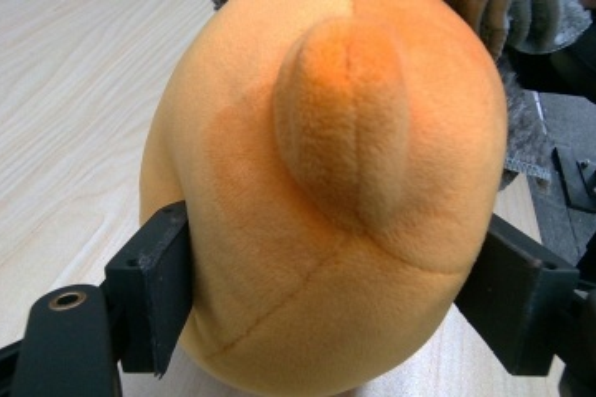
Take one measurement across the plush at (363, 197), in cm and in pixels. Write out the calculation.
True size ≈ 8.5 cm
Edge pixels: (141, 197), (494, 197)
Size in the image = 494 - 141 = 353 px
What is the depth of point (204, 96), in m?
0.072
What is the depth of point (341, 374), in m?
0.075
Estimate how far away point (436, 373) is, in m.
0.148
